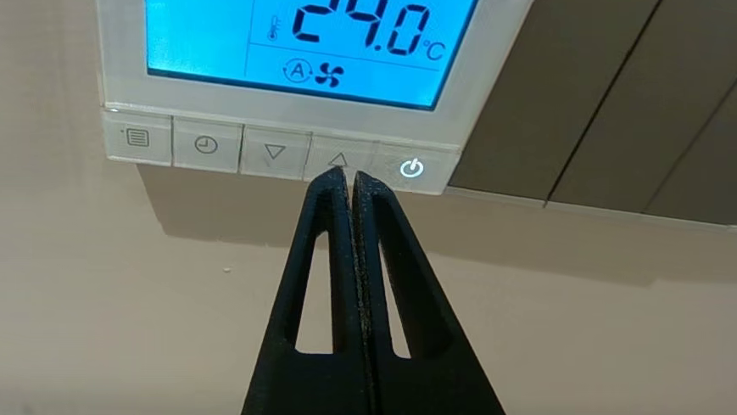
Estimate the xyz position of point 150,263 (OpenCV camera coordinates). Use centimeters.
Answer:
(-7.4, 1.9, 18.0)

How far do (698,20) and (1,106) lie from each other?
0.541 ft

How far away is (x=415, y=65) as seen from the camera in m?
0.12

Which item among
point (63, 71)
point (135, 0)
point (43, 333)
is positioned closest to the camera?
point (135, 0)

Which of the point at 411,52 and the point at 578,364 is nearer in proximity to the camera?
the point at 411,52

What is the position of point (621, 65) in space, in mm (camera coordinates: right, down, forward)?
(56, -32, 130)

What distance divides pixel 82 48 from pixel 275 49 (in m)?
0.05

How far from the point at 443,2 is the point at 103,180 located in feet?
0.35

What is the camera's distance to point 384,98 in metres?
0.12

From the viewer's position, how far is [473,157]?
0.468ft

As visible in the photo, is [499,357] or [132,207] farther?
[499,357]

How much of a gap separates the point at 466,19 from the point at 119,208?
113 millimetres

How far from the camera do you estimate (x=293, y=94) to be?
12.1 centimetres

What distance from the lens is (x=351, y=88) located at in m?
0.12

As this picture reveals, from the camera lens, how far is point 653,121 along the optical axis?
0.14 meters

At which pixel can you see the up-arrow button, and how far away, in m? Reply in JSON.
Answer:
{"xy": [338, 159], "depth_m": 0.134}

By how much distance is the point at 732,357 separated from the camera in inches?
10.30

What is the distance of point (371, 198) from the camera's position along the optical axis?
0.386 feet
